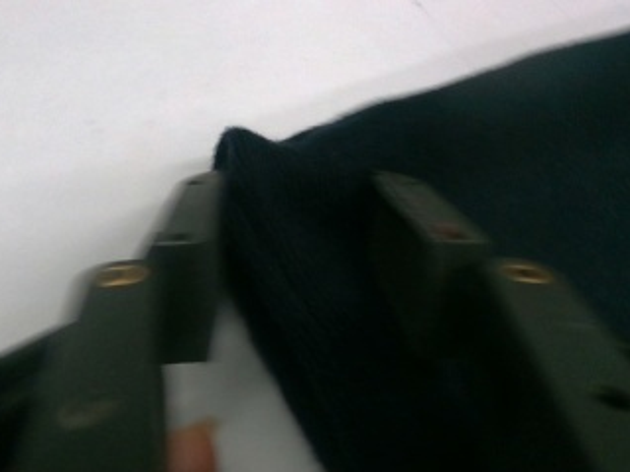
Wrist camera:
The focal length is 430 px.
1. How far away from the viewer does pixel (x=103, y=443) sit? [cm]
4
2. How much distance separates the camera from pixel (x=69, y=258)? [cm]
10
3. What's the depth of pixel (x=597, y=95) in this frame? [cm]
14
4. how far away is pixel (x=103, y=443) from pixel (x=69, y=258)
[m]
0.07
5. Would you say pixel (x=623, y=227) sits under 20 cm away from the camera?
yes
